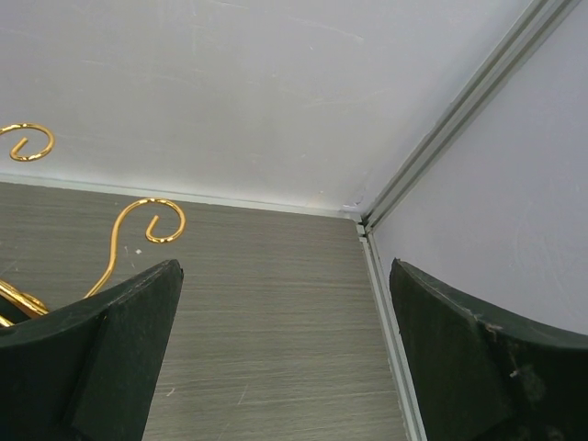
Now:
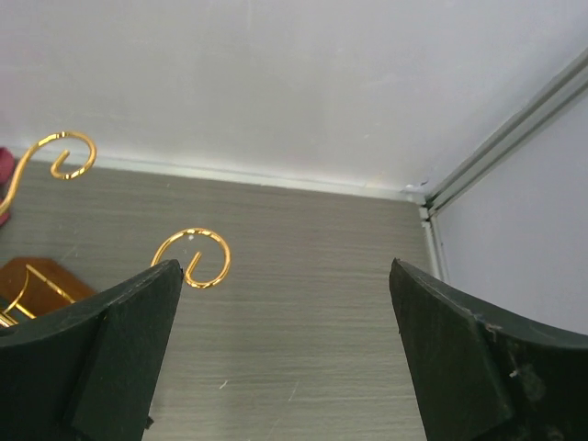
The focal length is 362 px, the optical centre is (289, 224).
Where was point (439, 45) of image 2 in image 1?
[357, 74]
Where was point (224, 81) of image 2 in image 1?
[173, 102]
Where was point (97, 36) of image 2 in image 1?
[53, 57]
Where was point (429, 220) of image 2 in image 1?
[366, 235]
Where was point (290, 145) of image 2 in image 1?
[235, 165]
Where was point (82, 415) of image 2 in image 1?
on the gripper
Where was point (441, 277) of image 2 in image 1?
[379, 286]
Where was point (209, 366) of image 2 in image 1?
hidden
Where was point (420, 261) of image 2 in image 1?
[360, 271]
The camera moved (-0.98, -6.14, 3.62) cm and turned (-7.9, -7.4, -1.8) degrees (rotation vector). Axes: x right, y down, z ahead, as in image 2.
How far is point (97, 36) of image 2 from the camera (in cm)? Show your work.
Same point in image 1: (53, 57)
Lens distortion: small
With the camera's turn undone = (53, 57) rotated by (7.9, 7.4, 1.8) degrees = (106, 0)
Disparity in y = 0 - 36 = -36 px
Pixels from centre = 0 - 224 = -224 px
Depth = (focal length * move down - pixels from centre * move ahead) / disparity = (362 * (-6.14) - (-224) * 3.62) / (-36) = (-2222.68 - (-810.88)) / (-36) = -1411.8 / (-36) = 39.2 cm
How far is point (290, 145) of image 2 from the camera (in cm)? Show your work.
Same point in image 1: (235, 165)
Lens distortion: small
With the camera's turn undone = (235, 165) rotated by (7.9, 7.4, 1.8) degrees = (284, 112)
Disparity in y = 112 - 145 = -33 px
Pixels from centre = 112 - 224 = -112 px
Depth = (focal length * move down - pixels from centre * move ahead) / disparity = (362 * (-6.14) - (-112) * 3.62) / (-33) = (-2222.68 - (-405.44)) / (-33) = -1817.24 / (-33) = 55.1 cm
